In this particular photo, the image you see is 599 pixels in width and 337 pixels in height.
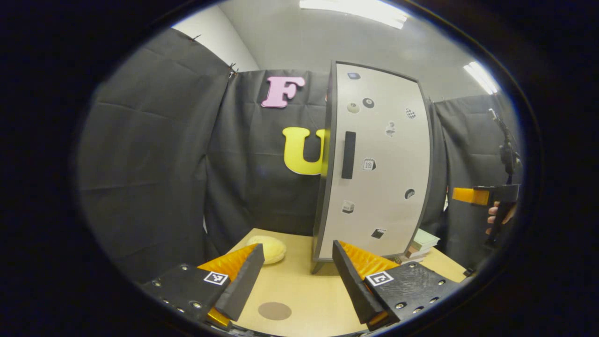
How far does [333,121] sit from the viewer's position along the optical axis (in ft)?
1.366

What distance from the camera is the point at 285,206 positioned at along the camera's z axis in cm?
97.2

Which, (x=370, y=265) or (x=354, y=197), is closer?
(x=370, y=265)

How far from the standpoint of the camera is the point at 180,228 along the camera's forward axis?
2.317ft

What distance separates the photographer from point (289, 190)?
963 millimetres

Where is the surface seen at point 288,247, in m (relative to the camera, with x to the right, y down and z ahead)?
(-0.053, 0.452, 0.685)

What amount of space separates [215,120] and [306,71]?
90.7cm

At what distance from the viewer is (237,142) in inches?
38.23

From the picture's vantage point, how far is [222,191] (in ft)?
3.229

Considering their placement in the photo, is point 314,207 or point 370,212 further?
point 314,207

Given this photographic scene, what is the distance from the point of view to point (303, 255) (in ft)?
2.045

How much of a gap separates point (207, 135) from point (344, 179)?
1.014 metres

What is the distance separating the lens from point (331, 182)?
0.424 meters

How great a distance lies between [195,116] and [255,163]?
603 mm

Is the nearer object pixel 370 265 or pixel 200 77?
pixel 370 265

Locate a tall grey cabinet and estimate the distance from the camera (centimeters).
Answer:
(383, 159), 39.7 centimeters

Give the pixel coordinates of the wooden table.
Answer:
[303, 290]

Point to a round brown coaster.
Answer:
(275, 311)

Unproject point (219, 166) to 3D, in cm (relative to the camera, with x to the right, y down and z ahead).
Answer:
(-57.2, -4.1, 97.6)

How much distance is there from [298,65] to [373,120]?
2.426 m
